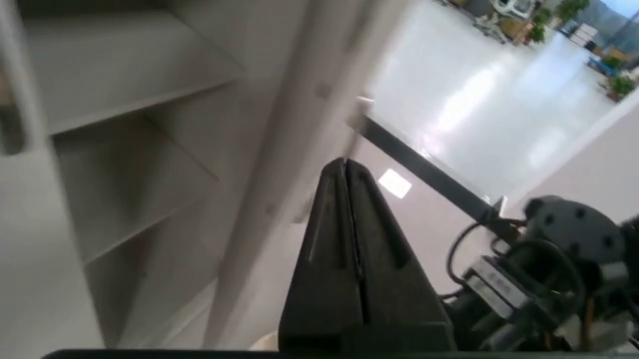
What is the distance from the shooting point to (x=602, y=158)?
1029 millimetres

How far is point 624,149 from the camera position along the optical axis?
992 mm

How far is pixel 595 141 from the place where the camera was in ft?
3.371

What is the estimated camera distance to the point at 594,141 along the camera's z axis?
1.030m
